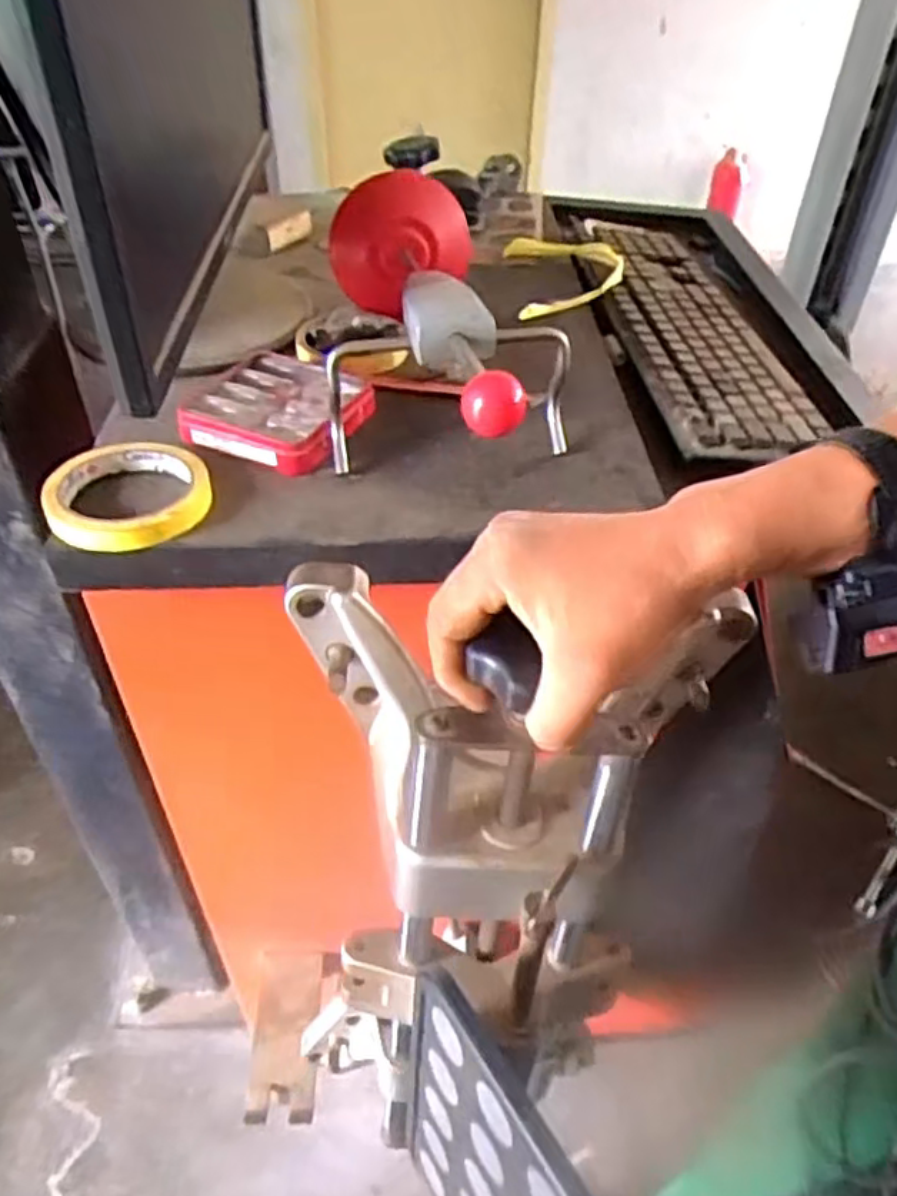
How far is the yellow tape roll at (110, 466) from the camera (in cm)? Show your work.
Endpoints: (41, 509), (212, 485)
Physical span ≈ 10.8 cm
Span in the image = sqrt((212 - 41)^2 + (509 - 485)^2) = 173 px
Focal length ≈ 840 px
Distance from the camera = focal length * physical span / span in the image = 840 * 10.8 / 173 = 52.4 cm
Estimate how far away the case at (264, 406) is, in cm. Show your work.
Endpoints: (177, 422), (376, 399)
Physical span ≈ 14.2 cm
Span in the image = sqrt((376 - 177)^2 + (422 - 399)^2) = 200 px
Distance from the camera = focal length * physical span / span in the image = 840 * 14.2 / 200 = 59.6 cm
